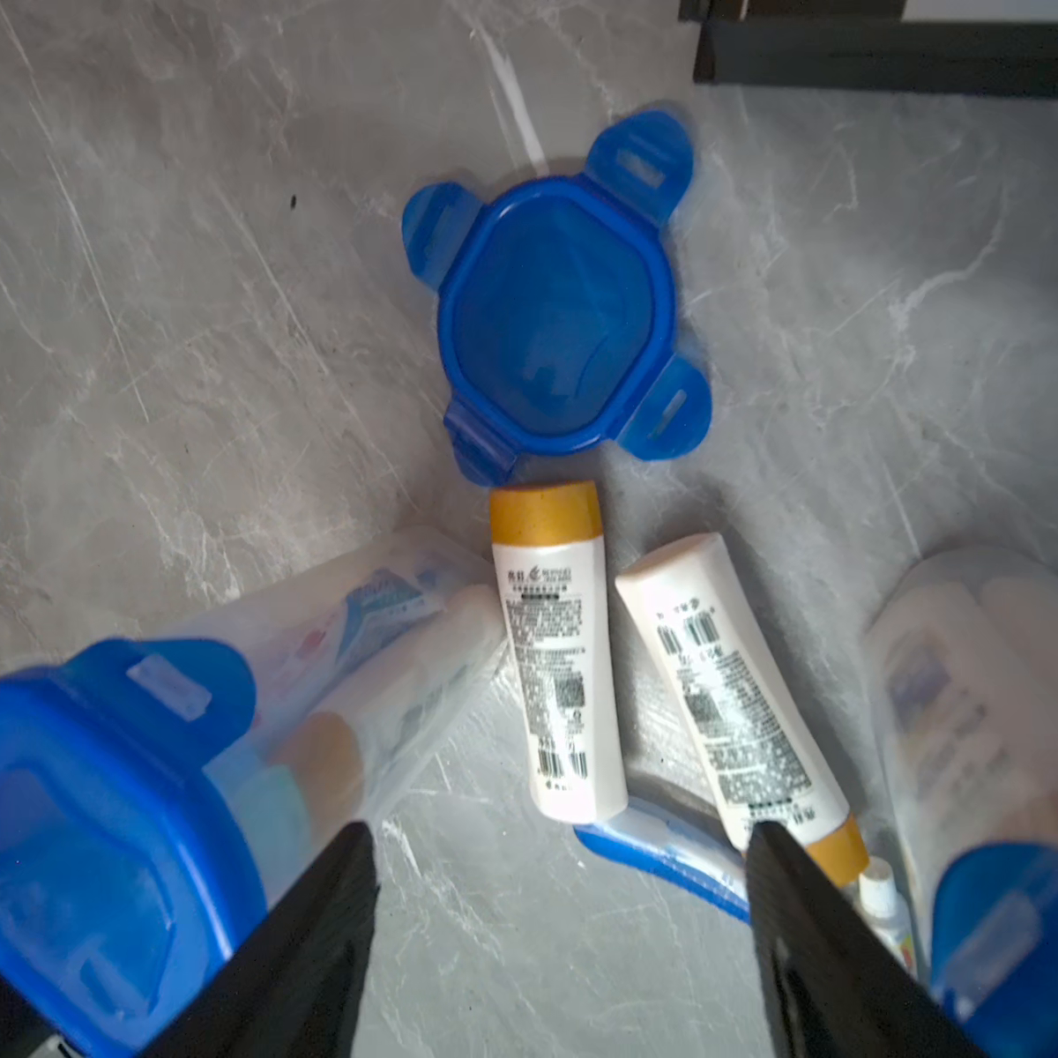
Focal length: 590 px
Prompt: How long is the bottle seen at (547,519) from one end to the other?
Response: 11.8 centimetres

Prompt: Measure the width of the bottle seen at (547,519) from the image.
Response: 3.5 centimetres

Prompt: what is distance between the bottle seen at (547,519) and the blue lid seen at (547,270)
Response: 7.9 centimetres

